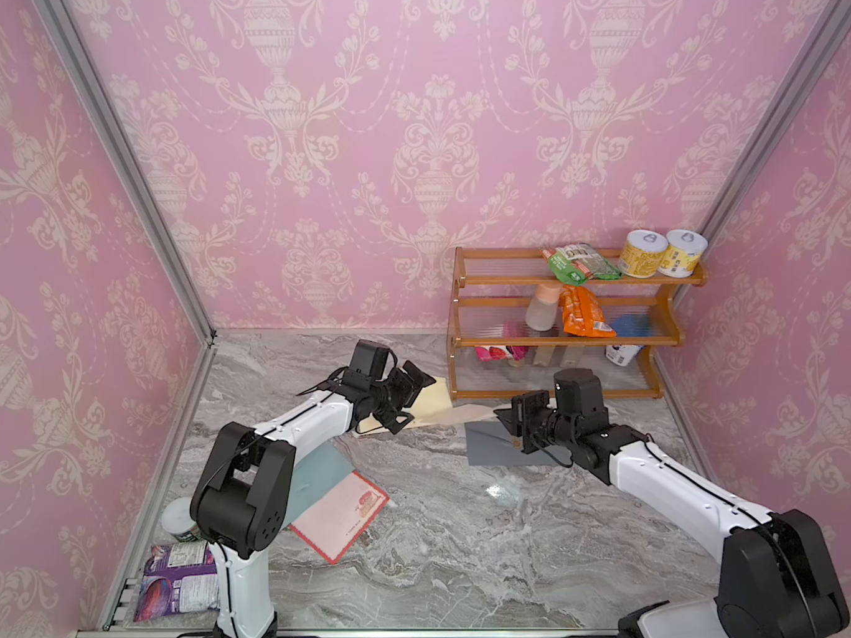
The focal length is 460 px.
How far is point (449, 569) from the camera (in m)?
0.849
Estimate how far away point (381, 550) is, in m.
0.872
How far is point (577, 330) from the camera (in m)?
0.985
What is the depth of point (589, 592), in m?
0.825
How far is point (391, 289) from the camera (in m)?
1.151
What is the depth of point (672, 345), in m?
1.009
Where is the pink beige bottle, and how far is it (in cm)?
(541, 312), 100.0 cm
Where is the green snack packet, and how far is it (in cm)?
(576, 262), 89.2 cm
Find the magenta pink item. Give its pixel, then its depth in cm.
(483, 352), 110.6 cm
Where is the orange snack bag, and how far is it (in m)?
(583, 315), 1.002 m
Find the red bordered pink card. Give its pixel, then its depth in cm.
(353, 504), 93.0 cm
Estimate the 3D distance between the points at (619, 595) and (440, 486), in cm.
37.2
